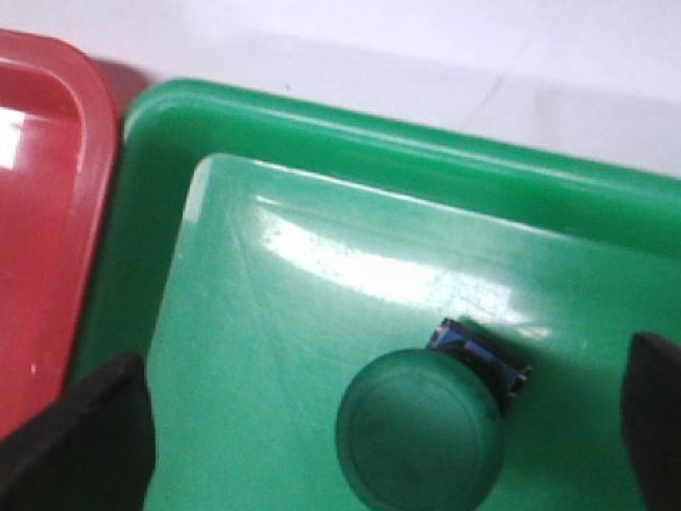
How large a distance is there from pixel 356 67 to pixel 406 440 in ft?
0.451

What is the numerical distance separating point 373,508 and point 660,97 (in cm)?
14.8

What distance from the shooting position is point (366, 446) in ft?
0.529

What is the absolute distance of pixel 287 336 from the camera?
250 mm

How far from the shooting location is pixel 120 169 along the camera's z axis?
0.791ft

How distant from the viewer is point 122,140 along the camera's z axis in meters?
0.242

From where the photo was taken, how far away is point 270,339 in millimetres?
252

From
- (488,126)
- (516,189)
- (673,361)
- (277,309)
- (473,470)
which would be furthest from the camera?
(277,309)

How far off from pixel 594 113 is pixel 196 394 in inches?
6.60

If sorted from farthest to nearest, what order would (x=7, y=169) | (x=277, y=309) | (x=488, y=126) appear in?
(x=7, y=169)
(x=277, y=309)
(x=488, y=126)

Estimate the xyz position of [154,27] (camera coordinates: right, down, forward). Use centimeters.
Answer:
(-7.1, -8.8, 27.1)

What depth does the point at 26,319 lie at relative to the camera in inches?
11.24

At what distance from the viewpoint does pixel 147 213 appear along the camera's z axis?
9.92 inches

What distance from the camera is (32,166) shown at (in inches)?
11.29

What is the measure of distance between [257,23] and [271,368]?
12.5 cm

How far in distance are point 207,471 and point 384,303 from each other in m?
0.087

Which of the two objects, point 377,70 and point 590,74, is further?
point 377,70

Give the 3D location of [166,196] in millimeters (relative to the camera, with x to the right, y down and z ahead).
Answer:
(-62, -21, 256)

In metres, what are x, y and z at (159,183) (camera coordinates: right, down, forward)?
(-0.064, -0.026, 0.252)

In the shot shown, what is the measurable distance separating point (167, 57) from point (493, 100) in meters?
0.126

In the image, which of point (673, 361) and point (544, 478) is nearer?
point (673, 361)

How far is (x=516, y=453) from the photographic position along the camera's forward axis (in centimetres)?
22.5

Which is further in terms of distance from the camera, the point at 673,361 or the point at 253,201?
the point at 253,201
